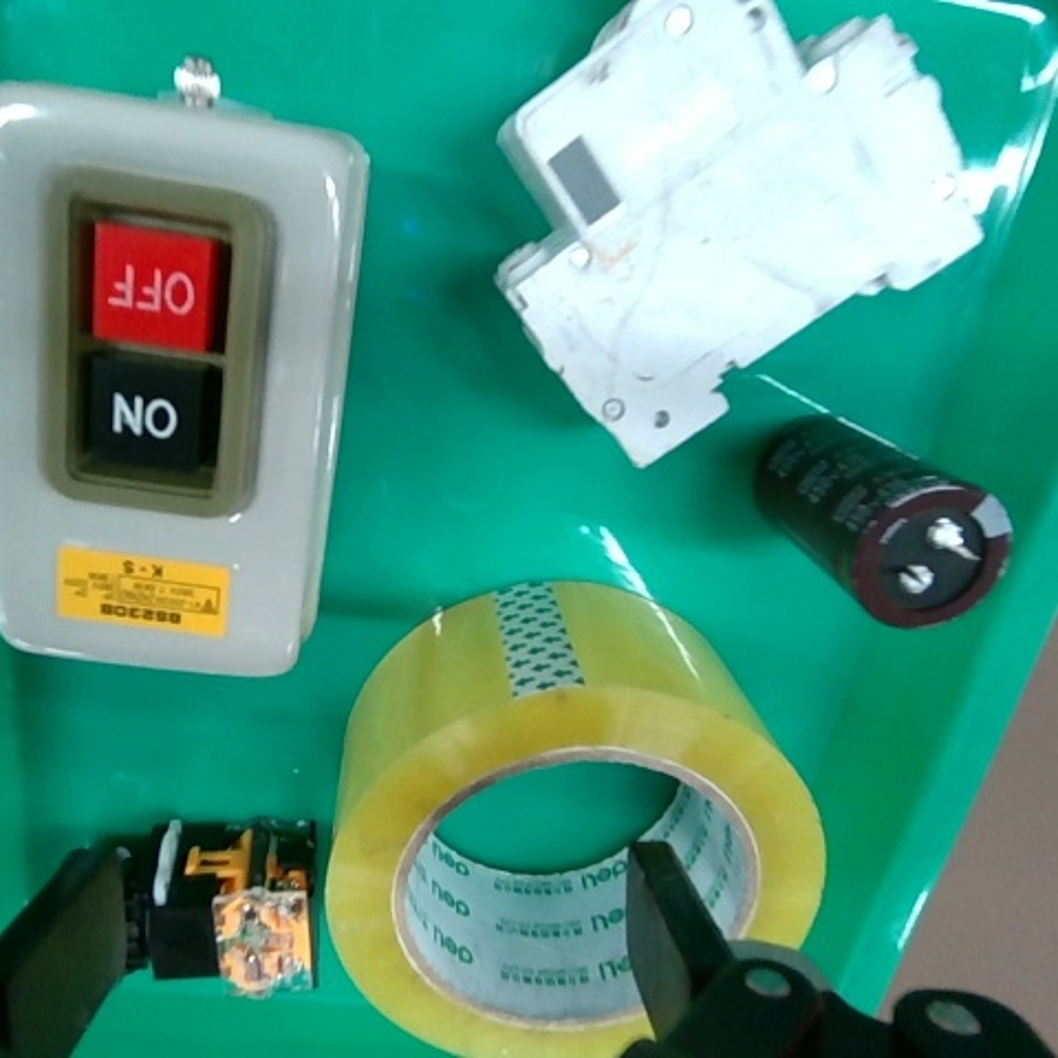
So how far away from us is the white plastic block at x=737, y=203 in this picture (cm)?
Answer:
Its depth is about 14.7 cm.
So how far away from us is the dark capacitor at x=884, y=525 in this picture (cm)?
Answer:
Its depth is about 15.6 cm.
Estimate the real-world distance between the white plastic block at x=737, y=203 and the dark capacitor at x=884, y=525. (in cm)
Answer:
Close to 6.4 cm.
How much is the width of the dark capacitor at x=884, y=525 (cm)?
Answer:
Around 2.9 cm, I'd say.
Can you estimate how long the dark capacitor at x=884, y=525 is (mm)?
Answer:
That's around 54 mm.
